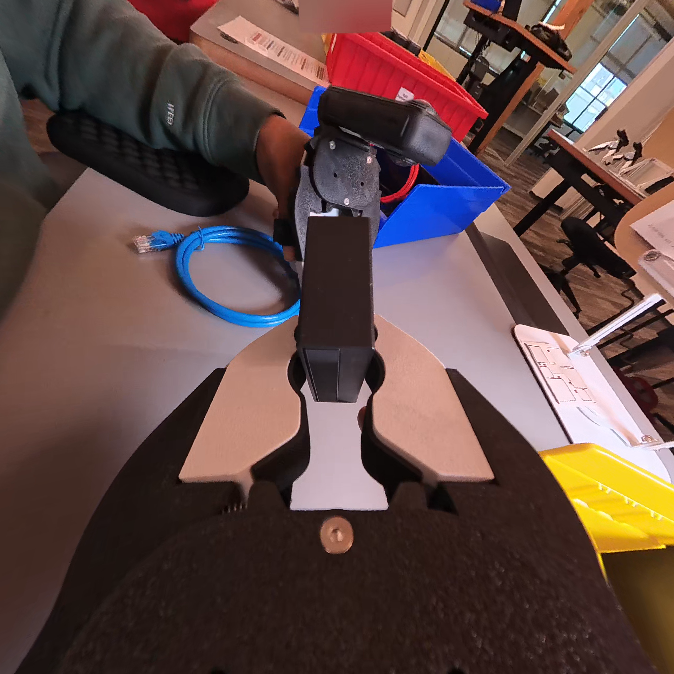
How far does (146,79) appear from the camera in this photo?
265 mm

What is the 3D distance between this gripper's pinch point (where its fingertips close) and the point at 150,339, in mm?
151

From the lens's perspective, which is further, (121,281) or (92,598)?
(121,281)

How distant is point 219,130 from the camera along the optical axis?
27.8cm

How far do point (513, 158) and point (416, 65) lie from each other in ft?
17.517

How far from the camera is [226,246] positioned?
288 mm

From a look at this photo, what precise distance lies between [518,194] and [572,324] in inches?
186.89

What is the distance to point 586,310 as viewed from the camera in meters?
2.655

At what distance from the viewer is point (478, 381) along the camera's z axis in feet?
1.062

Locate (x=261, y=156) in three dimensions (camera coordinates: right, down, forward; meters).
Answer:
(-0.073, -0.174, 0.272)

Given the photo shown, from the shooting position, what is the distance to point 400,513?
5.2cm

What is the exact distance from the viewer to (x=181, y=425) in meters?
0.074

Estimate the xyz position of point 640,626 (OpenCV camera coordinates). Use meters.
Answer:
(0.227, 0.216, 0.211)

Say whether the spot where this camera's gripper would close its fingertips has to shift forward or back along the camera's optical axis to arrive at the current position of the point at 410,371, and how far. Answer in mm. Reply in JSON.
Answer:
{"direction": "back", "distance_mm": 51}

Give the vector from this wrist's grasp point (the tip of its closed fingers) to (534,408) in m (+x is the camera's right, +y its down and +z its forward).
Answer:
(0.234, 0.093, 0.191)

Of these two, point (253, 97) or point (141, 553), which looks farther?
point (253, 97)

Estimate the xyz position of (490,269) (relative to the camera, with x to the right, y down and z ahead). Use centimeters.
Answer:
(27.8, -12.3, 51.2)

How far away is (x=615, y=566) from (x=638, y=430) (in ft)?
0.787

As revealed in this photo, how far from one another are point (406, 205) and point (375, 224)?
0.086m

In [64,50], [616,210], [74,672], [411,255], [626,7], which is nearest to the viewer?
[74,672]

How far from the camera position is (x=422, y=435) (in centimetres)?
7.2

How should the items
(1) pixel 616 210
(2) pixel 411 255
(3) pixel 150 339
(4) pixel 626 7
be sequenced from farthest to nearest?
(4) pixel 626 7, (1) pixel 616 210, (2) pixel 411 255, (3) pixel 150 339

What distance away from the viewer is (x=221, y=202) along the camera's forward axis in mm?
306

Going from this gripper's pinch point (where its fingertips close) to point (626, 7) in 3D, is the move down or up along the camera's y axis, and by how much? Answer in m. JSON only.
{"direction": "up", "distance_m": 4.392}

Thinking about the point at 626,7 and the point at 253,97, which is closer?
the point at 253,97

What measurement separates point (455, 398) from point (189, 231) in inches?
11.67

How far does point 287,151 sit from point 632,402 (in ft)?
1.952
